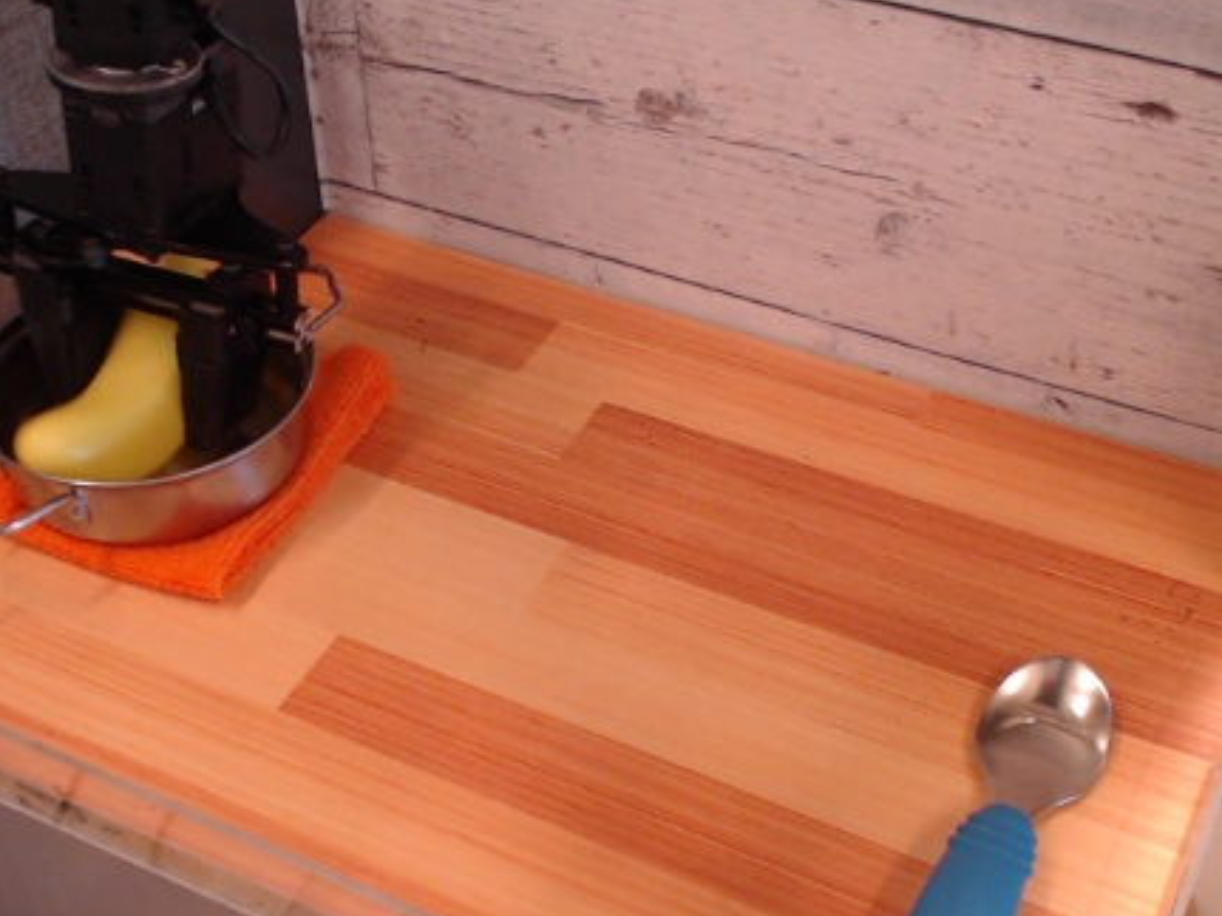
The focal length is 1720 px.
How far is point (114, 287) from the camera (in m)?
0.494
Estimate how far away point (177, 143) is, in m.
0.465
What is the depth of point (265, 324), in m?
0.481
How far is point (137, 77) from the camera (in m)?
0.444
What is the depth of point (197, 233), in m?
0.475
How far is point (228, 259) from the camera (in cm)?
46.9
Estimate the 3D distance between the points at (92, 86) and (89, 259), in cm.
6.8
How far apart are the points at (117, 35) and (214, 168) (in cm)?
5.4
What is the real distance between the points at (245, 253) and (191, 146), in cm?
3.4
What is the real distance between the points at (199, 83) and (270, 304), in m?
0.062
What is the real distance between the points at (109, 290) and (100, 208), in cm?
3.0
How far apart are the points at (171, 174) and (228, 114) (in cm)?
3.0
